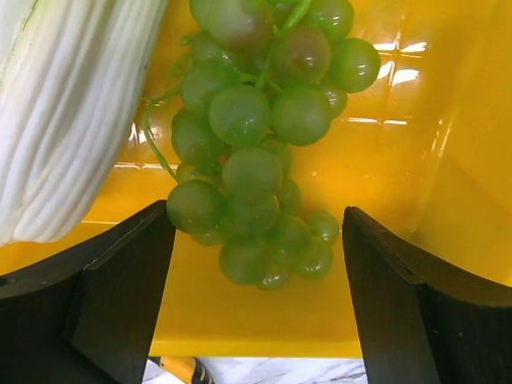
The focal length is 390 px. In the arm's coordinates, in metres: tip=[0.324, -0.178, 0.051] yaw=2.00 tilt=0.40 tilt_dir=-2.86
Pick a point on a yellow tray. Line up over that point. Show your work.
Yellow tray: pixel (465, 149)
Where the gripper would land: (255, 216)
Offset right in the image: about 0.086 m
Offset up in the image: about 0.018 m
Image right, in the arm's axes = (cos(yaw), sin(yaw)) = (cos(2.00), sin(2.00)) = (-0.416, 0.909)
Image up, in the arm's axes = (-sin(yaw), cos(yaw)) = (-0.909, -0.416)
Move = offset right * image right + offset up * image up = 0.086 * (-0.416, 0.909) + 0.018 * (-0.909, -0.416) = (-0.052, 0.071) m
Target = tip + move = (0.324, -0.178) + (-0.052, 0.071) = (0.272, -0.107) m
Length of the move = sqrt((-0.052)^2 + 0.071^2) = 0.088 m
Lined up before moving (within 0.02 m)? 0.088 >= 0.02, so no
